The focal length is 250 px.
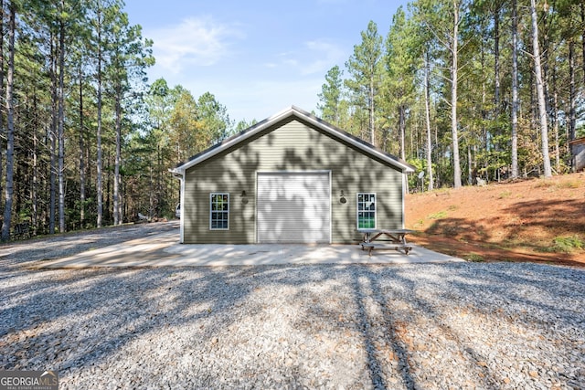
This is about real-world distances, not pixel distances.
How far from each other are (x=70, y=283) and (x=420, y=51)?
28579 millimetres

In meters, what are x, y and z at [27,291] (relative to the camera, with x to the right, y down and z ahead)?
(-5.27, 1.93, 4.98)

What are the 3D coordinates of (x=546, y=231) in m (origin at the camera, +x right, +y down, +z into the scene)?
(9.74, 1.40, 9.61)

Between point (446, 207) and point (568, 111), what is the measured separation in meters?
27.8

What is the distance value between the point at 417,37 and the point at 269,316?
2653 cm

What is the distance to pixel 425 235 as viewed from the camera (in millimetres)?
13109

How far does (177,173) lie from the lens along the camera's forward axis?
1070 centimetres

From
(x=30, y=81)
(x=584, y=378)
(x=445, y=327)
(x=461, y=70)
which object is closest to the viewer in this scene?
(x=584, y=378)

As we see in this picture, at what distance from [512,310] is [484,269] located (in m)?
2.61

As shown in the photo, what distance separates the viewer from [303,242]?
1066 centimetres

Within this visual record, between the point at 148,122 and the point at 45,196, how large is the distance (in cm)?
1259

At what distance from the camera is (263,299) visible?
445 centimetres

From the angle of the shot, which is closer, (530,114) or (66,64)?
(66,64)

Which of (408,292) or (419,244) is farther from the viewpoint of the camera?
(419,244)

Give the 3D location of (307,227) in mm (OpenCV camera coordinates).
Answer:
(643, 1403, 10664)

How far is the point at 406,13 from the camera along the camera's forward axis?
74.7ft

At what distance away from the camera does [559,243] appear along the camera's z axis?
8.61 meters

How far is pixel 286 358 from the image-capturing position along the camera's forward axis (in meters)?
2.80

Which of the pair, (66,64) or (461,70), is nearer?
(66,64)

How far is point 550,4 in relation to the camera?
17.1 m

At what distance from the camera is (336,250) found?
9.10 m

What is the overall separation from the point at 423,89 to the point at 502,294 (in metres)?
32.0

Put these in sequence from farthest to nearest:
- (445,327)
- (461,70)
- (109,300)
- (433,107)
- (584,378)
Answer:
(433,107)
(461,70)
(109,300)
(445,327)
(584,378)
